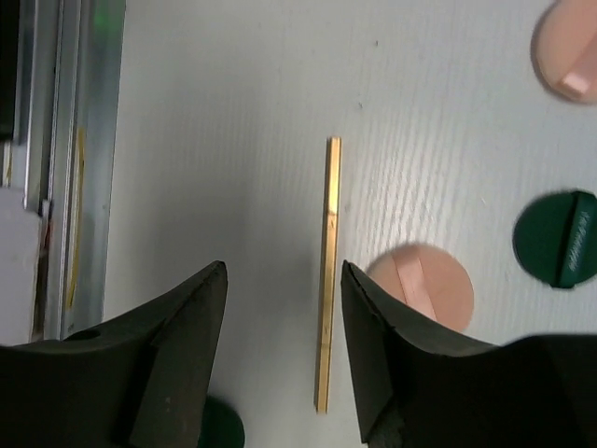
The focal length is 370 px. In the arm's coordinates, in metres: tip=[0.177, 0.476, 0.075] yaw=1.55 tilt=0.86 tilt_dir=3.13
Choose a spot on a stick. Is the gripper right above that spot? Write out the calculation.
Stick: at (327, 271)
Going straight down, the gripper lands at: (288, 256)
Error right in the image ≈ 0.022 m
Error up in the image ≈ -0.008 m
Image right, in the arm's axes = (cos(yaw), sin(yaw)) = (cos(1.55), sin(1.55)) = (0.021, 1.000)
Image up, in the arm's axes = (-sin(yaw), cos(yaw)) = (-1.000, 0.021)
Move = error right × image right + error up × image up = 0.022 × (0.021, 1.000) + (-0.008) × (-1.000, 0.021) = (0.008, 0.022) m
New position = tip + move = (0.177, 0.476) + (0.008, 0.022) = (0.185, 0.498) m
Distance to move = √(0.008² + 0.022²) = 0.023 m
Lined up (within 0.02 m)? 0.023 ≥ 0.02, so no
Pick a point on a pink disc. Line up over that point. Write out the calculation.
Pink disc: at (420, 285)
Going straight down, the gripper lands at: (288, 256)
Error right in the image ≈ 0.070 m
Error up in the image ≈ -0.013 m
Image right, in the arm's axes = (cos(yaw), sin(yaw)) = (cos(1.55), sin(1.55)) = (0.021, 1.000)
Image up, in the arm's axes = (-sin(yaw), cos(yaw)) = (-1.000, 0.021)
Move = error right × image right + error up × image up = 0.070 × (0.021, 1.000) + (-0.013) × (-1.000, 0.021) = (0.014, 0.070) m
New position = tip + move = (0.177, 0.476) + (0.014, 0.070) = (0.191, 0.546) m
Distance to move = √(0.014² + 0.070²) = 0.071 m
Lined up to begin with (within 0.02 m)? 0.071 ≥ 0.02, so no
